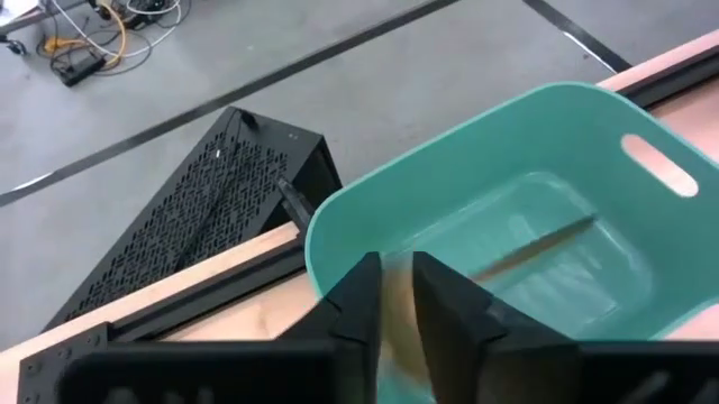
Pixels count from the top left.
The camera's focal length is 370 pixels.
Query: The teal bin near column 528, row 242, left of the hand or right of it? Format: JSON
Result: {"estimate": "right"}
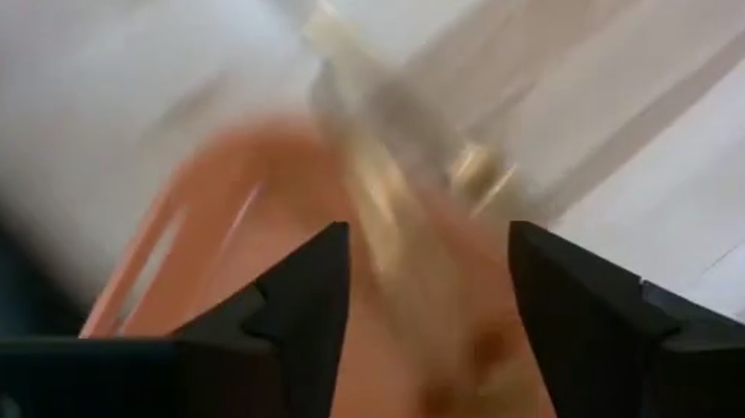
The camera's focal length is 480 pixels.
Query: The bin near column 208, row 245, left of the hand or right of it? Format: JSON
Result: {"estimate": "left"}
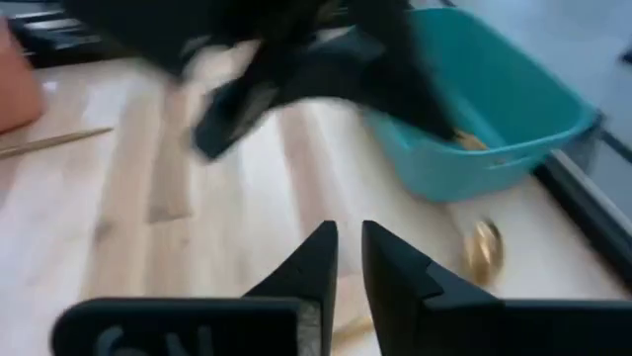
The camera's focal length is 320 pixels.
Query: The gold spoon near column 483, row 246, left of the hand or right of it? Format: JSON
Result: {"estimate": "right"}
